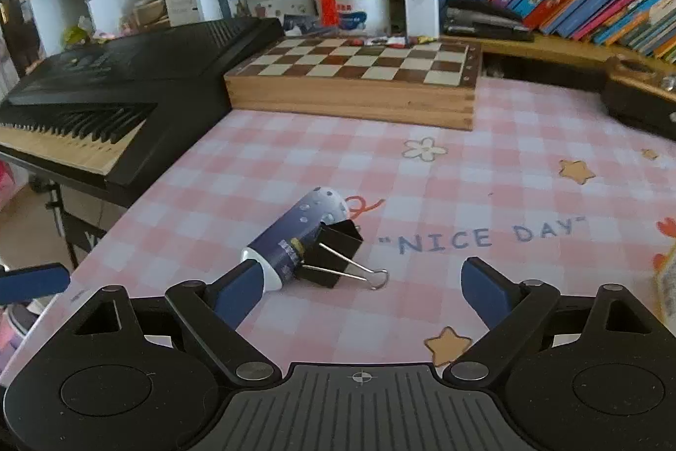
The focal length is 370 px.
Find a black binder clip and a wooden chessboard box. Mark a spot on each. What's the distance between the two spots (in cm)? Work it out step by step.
Black binder clip: at (328, 258), depth ≈ 20.6 cm
Wooden chessboard box: at (317, 76), depth ≈ 36.7 cm
Difference in the image plane ≈ 15.3 cm
Depth difference = 36.7 − 20.6 = 16.1 cm
Distance = √(difference in the image plane² + depth difference²) = √(15.3² + 16.1²) = 22.2 cm
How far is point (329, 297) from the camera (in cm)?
21.5
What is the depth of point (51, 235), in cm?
124.3
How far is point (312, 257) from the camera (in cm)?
20.6
